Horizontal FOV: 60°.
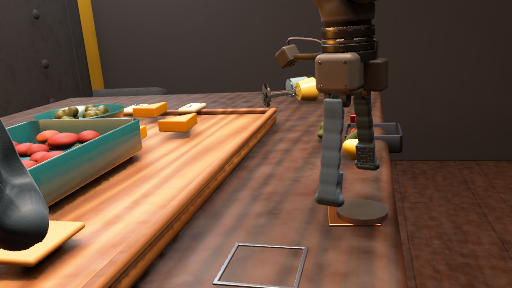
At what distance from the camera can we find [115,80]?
11.414 ft

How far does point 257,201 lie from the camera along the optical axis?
664 millimetres

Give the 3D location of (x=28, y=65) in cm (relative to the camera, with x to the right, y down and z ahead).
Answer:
(-128.2, -44.2, 252.1)

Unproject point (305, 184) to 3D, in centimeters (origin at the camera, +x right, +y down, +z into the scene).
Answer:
(8.0, 6.5, 71.9)

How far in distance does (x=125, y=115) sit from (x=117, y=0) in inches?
92.92

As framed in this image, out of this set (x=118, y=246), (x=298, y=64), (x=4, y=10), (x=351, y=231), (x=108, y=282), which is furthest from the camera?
(x=298, y=64)

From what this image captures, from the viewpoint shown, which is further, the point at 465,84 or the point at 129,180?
the point at 465,84

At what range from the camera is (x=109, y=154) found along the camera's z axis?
2.365ft

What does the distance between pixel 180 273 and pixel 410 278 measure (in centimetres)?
147.5

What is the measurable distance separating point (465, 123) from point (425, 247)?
4.348ft

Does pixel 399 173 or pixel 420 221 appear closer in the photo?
pixel 420 221

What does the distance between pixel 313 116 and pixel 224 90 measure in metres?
2.133

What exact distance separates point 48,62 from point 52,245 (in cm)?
247.4

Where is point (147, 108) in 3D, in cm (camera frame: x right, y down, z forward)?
(-27.6, -9.0, 113.9)

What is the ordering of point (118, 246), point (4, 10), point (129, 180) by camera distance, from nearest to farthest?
point (118, 246) → point (129, 180) → point (4, 10)

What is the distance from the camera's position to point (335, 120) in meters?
0.513

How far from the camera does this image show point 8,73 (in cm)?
238.2

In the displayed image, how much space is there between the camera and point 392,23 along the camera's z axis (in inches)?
114.00

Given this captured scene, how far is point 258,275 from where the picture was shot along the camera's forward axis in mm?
469

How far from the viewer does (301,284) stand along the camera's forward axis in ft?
1.469

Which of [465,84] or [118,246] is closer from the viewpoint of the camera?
[118,246]

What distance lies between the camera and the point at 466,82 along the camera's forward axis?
2886 millimetres

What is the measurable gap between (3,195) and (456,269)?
1.924 metres
